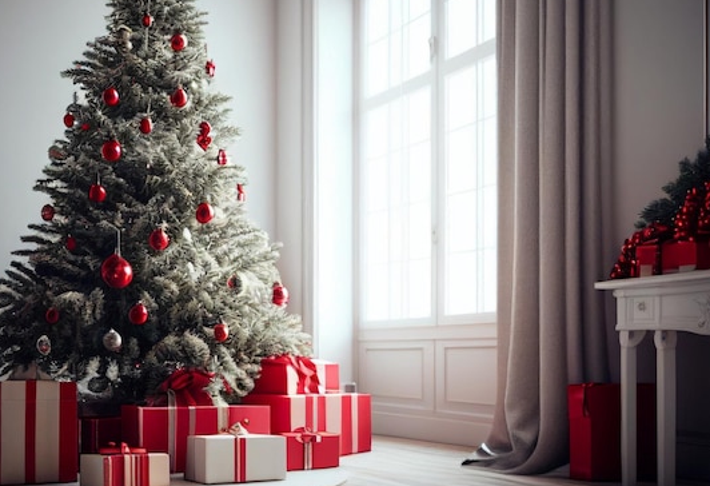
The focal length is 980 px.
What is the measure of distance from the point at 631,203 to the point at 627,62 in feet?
1.93

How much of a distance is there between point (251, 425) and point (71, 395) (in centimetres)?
79

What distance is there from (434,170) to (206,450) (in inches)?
108

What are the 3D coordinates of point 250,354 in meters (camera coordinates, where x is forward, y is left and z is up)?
(4.49, 0.48, -0.51)

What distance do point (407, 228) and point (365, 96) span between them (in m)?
1.11

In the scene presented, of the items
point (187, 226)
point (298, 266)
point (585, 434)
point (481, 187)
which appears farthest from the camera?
point (298, 266)

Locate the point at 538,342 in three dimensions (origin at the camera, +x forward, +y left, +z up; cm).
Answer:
(427, -80, -43)

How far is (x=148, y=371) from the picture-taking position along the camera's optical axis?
420 centimetres

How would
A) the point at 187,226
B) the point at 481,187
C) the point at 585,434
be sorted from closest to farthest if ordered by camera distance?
1. the point at 585,434
2. the point at 187,226
3. the point at 481,187

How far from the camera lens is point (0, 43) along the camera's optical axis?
6225 mm

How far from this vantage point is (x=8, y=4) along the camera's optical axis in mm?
6268

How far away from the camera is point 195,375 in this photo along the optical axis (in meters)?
4.06

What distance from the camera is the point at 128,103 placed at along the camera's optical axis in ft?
14.6

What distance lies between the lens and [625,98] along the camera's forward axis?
13.2 ft

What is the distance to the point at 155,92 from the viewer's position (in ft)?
14.8

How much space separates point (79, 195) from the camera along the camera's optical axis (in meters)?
4.26

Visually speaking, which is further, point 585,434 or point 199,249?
point 199,249

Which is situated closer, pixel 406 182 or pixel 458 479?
pixel 458 479

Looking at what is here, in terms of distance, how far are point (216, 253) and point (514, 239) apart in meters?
1.36

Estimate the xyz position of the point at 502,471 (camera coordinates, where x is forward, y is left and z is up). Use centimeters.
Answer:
(406, -61, -94)

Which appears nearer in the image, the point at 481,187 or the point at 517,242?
the point at 517,242

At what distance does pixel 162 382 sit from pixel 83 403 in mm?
465

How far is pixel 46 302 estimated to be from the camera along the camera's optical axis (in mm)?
4090
